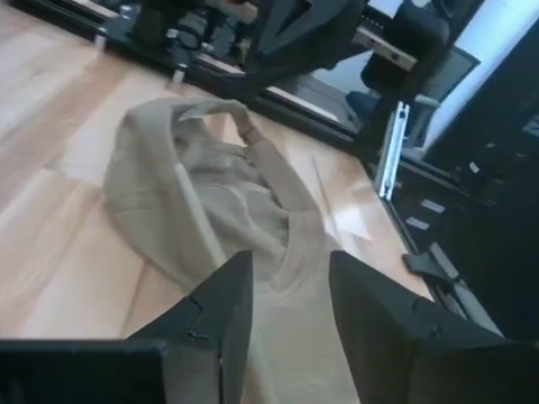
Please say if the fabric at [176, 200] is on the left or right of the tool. left
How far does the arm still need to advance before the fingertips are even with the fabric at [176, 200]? ~12.0 centimeters
